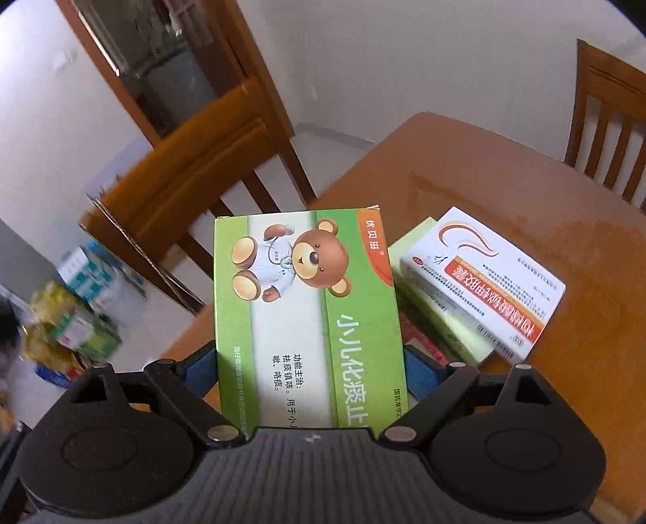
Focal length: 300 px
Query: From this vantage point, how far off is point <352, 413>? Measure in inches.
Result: The depth of point <352, 413> is 4.2 in.
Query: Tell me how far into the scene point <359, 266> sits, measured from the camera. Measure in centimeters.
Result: The distance between the lens and point <359, 266> is 12.1 cm.
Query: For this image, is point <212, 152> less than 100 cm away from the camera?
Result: Yes.
